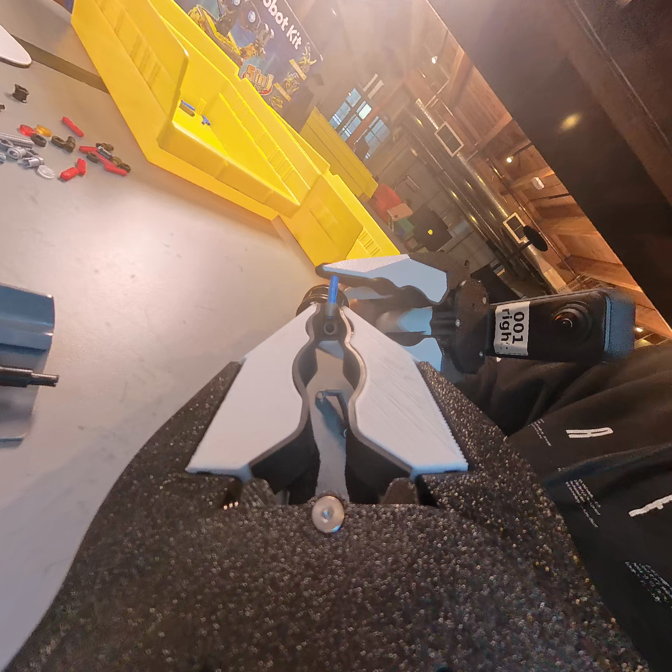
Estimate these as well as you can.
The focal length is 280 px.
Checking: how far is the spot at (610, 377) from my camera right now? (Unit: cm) 29.6 centimetres.
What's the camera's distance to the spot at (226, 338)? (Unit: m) 0.215 metres.
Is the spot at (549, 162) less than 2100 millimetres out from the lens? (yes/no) No.
